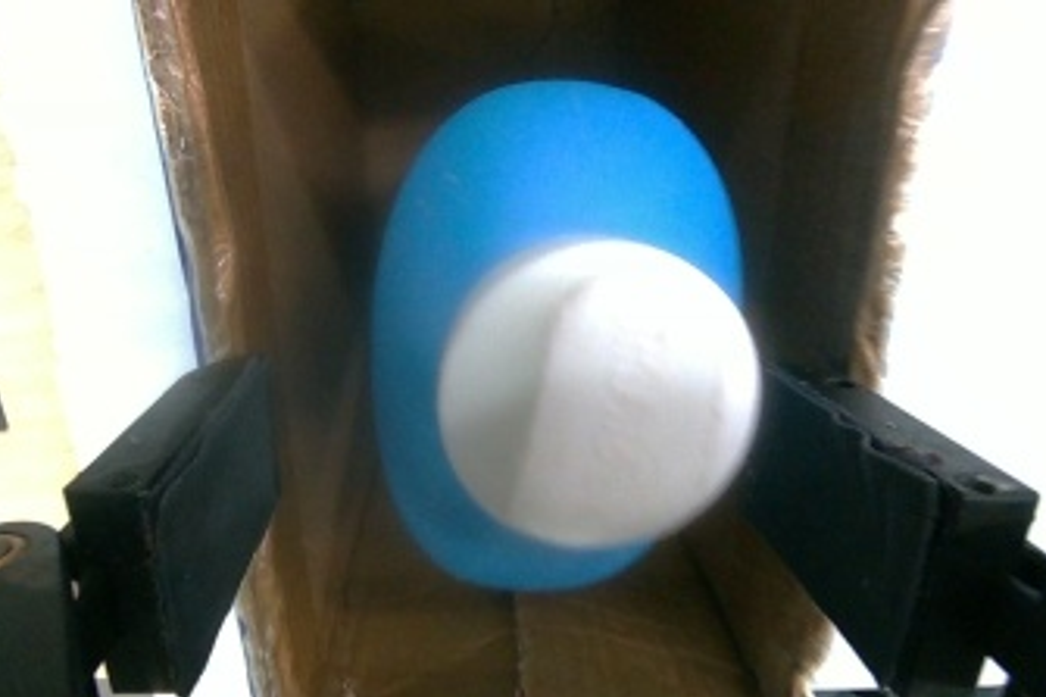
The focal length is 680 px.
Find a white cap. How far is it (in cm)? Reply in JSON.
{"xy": [601, 373], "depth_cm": 6.4}
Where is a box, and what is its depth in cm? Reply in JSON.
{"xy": [404, 661], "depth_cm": 14.3}
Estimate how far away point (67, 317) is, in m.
0.280
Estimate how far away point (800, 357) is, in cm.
9.8
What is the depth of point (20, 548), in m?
0.062
